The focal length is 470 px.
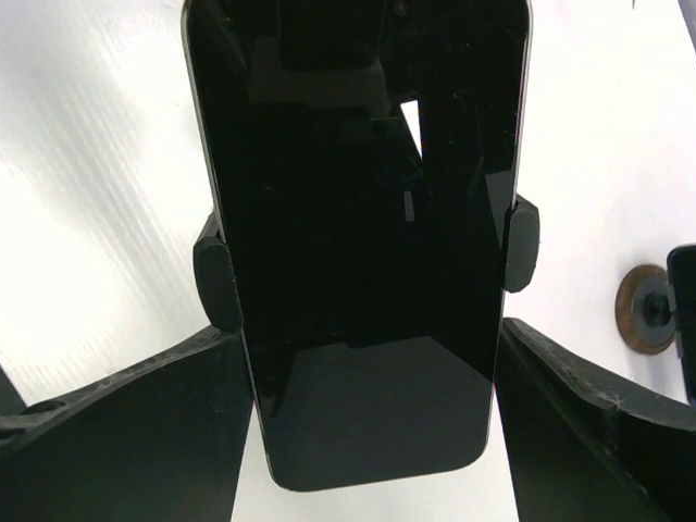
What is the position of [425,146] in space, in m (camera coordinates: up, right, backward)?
(0.026, 0.018, -0.104)

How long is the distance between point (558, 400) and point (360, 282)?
0.174 ft

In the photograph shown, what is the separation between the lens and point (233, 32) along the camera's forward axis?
3.61 inches

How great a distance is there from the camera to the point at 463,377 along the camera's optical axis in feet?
0.433

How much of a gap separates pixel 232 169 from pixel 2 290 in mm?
258

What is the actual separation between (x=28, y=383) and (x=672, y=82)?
637 mm

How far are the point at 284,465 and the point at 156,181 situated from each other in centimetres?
23.3

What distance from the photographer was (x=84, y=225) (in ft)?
0.994

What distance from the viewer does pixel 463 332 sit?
0.126 m

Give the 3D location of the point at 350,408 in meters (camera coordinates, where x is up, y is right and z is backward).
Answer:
(-0.042, 0.001, -0.135)

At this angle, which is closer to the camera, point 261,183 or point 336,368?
point 261,183

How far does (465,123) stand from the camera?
0.102 m

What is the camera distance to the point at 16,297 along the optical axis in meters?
0.291

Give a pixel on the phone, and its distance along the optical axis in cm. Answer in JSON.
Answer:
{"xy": [362, 218], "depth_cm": 11.2}

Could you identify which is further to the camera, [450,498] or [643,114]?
[643,114]

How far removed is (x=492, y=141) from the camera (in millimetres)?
104

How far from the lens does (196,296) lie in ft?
1.060

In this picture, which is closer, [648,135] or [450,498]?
[450,498]
